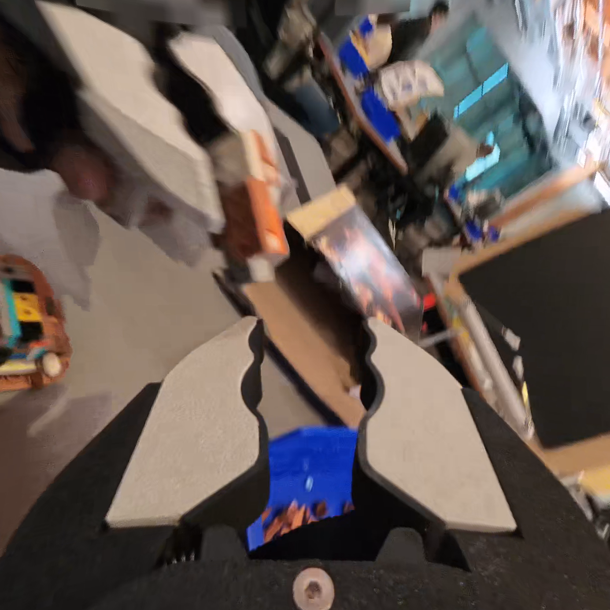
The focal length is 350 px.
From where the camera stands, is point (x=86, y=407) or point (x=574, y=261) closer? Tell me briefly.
Point (x=86, y=407).

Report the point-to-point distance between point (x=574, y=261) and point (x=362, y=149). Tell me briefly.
Somewhere around 234.8 centimetres.

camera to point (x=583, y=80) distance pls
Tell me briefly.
Depth: 513.8 centimetres.

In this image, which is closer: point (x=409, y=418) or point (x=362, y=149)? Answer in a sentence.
Point (x=409, y=418) is nearer the lens.

